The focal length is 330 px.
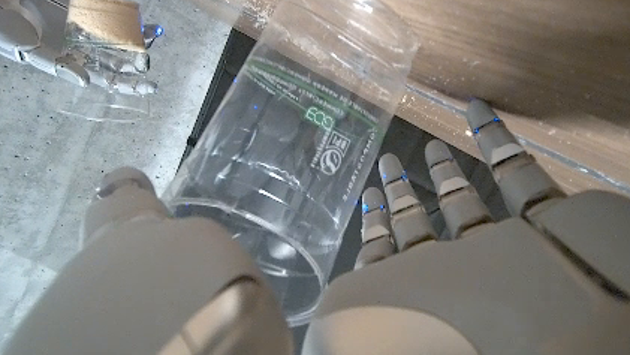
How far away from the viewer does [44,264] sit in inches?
41.42

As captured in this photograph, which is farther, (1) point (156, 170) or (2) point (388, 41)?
(1) point (156, 170)

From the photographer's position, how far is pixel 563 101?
10.8cm

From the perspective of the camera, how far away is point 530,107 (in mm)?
134

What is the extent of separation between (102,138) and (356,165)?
3.353 feet

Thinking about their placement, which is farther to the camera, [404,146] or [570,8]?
[404,146]

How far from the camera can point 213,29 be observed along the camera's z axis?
39.24 inches

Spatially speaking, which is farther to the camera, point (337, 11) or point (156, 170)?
point (156, 170)

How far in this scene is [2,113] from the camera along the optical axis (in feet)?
2.73

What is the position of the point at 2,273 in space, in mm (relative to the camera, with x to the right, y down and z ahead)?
(-783, 220, 997)

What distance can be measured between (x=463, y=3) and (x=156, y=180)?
1169 millimetres

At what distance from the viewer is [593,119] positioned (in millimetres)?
107

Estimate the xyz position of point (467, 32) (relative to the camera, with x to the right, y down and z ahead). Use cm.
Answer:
(5.2, -4.5, 10.4)

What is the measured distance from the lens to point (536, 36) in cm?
8.2

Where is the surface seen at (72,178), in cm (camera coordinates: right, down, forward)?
(-62.4, -0.1, 98.6)

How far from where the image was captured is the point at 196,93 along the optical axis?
1.07m

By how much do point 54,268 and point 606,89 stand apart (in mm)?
1301

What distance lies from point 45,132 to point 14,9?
0.56 m

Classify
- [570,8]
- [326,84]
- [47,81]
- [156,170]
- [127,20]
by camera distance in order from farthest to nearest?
[156,170] → [47,81] → [127,20] → [326,84] → [570,8]

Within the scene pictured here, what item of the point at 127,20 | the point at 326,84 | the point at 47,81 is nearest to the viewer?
the point at 326,84

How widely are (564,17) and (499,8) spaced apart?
0.056 ft

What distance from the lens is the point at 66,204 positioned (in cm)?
100.9

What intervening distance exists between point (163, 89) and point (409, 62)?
99.4cm
